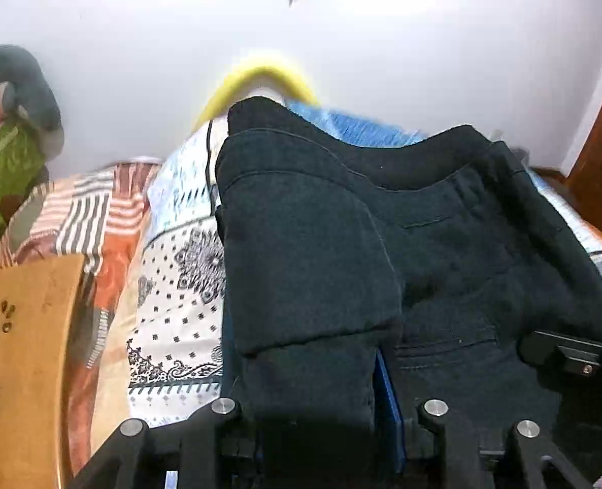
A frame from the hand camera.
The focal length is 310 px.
patchwork-covered bed in view - True.
white wall (x, y) - x=431, y=43
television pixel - Can't see any television.
can see the dark navy fabric pants - True.
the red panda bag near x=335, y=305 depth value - Not visible.
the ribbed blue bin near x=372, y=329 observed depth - No ribbed blue bin in view.
extra depth of point x=411, y=87 over point x=205, y=222 - 82.1 centimetres.
